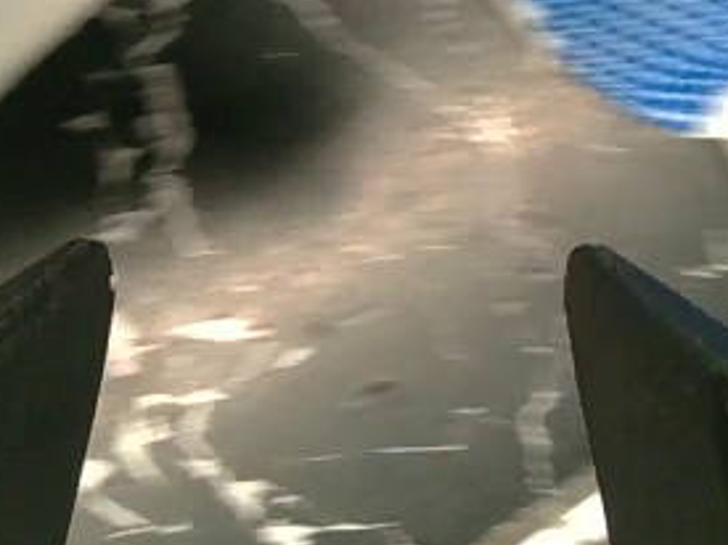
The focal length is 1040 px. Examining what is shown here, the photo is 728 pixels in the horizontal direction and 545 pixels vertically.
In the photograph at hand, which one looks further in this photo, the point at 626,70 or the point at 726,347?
the point at 626,70

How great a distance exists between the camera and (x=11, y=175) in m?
0.185

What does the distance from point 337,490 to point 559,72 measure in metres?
0.098

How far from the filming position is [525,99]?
0.204 m

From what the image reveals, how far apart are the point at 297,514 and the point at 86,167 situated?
0.086 meters

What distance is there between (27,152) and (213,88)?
0.115 feet

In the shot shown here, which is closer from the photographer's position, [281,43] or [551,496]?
[281,43]

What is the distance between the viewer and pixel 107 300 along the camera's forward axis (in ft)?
0.486

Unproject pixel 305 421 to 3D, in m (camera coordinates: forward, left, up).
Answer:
(0.217, 0.012, -0.030)

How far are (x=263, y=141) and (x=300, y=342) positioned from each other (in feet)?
0.138

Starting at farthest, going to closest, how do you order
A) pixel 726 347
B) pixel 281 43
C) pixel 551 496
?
1. pixel 551 496
2. pixel 281 43
3. pixel 726 347

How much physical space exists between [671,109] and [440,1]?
5.3 centimetres

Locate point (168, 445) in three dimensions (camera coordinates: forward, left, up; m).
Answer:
(0.211, 0.039, -0.034)

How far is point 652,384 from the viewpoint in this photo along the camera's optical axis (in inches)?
4.28

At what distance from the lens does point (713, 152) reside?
219 mm

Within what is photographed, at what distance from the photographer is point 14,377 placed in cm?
10.8

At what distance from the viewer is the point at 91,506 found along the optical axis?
0.211 metres

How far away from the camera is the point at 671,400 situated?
10.3 centimetres

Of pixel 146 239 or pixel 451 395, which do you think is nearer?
pixel 146 239

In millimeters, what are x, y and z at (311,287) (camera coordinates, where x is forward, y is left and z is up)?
(207, 10, -3)

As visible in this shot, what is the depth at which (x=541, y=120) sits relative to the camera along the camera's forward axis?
0.678 feet

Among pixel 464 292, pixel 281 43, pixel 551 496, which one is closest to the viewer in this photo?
pixel 281 43

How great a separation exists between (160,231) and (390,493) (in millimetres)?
77
